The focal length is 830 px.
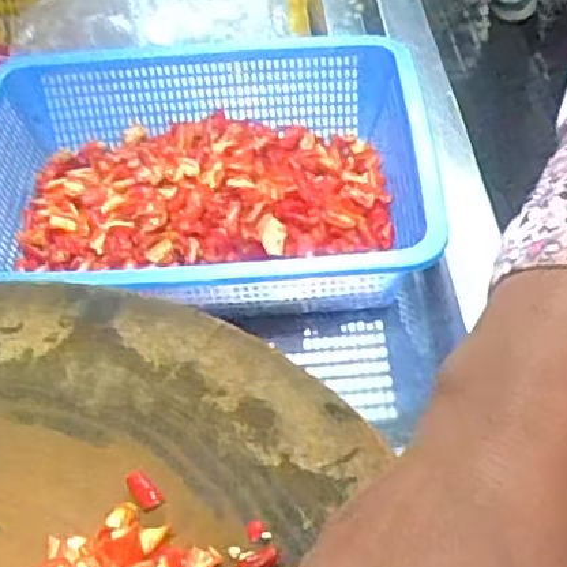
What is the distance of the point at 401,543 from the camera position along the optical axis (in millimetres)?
221

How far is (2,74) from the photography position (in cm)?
58.3

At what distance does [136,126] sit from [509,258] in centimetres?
41.5

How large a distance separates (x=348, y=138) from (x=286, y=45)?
0.278ft

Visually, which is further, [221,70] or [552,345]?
[221,70]

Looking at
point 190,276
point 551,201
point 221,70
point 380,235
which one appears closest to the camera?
point 551,201

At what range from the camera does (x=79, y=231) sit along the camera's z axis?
559mm

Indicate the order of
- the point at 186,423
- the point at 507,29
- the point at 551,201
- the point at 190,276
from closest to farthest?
1. the point at 551,201
2. the point at 186,423
3. the point at 190,276
4. the point at 507,29

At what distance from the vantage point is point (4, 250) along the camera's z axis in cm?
55.2

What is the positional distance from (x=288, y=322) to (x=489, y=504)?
1.062ft

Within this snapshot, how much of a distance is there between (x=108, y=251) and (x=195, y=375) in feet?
0.513

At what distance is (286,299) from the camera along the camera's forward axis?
52.6cm

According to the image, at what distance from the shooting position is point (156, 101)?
62.0 cm

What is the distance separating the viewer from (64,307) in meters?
0.439

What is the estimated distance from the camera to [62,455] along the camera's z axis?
0.386 m

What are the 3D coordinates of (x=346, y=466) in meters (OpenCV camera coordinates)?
(0.028, 0.082, 0.372)

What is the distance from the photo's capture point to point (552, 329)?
0.237 meters

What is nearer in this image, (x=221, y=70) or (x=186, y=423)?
(x=186, y=423)

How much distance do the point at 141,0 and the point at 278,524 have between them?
2.002 ft

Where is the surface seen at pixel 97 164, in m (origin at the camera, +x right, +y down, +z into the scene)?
(-0.137, -0.088, 0.607)

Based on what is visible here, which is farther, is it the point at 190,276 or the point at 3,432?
the point at 190,276

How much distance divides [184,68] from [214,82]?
0.079 ft

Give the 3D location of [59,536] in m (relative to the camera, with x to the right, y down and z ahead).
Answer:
(-0.095, 0.107, 0.354)
